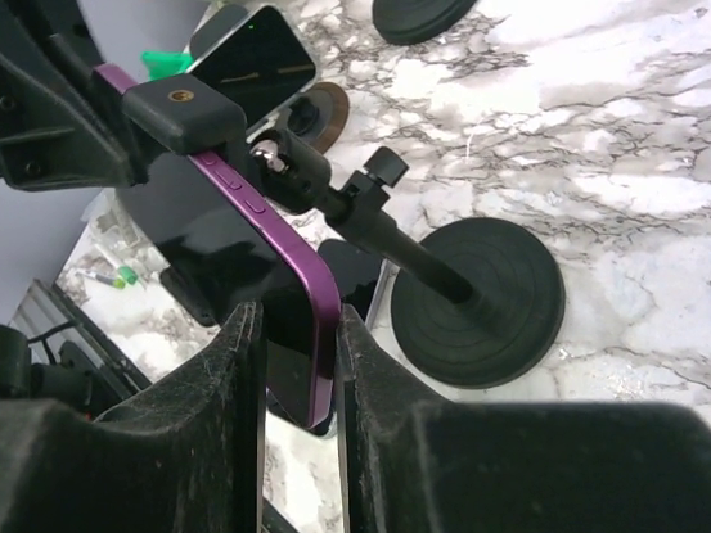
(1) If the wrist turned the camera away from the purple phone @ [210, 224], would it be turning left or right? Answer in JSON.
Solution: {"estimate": "right"}
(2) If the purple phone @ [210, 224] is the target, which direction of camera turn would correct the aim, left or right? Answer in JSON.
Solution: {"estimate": "left"}
